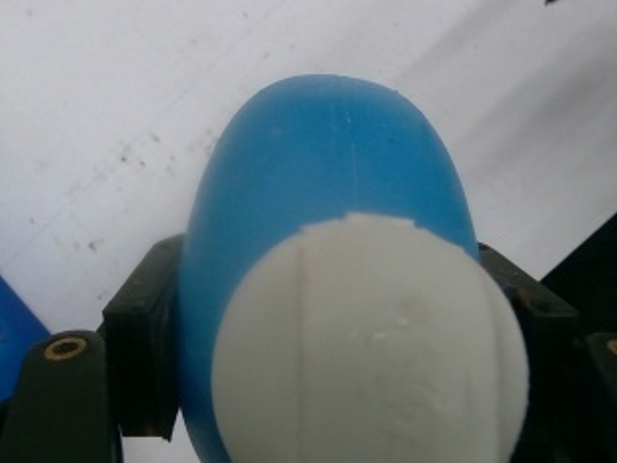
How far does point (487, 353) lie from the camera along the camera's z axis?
0.06 m

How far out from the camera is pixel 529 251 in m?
0.34

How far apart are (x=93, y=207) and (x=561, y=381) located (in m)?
0.35

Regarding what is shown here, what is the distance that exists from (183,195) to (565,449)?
31.9 centimetres

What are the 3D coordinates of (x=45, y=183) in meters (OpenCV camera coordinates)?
(-0.223, -0.041, 0.351)

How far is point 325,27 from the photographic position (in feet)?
1.17

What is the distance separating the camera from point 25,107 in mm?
355

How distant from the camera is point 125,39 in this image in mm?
357

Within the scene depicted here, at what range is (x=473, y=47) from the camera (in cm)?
35.4

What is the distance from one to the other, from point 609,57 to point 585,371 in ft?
1.22

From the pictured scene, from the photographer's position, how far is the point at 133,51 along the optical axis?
35.6 cm

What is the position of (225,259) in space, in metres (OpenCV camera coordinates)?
(-0.014, 0.005, 0.074)

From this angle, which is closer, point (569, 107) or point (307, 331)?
point (307, 331)

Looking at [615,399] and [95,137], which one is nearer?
[615,399]

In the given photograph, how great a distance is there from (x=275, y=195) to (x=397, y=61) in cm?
31.7

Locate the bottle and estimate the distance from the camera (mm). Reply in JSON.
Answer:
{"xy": [321, 165], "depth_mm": 76}

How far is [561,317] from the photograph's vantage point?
0.248 feet
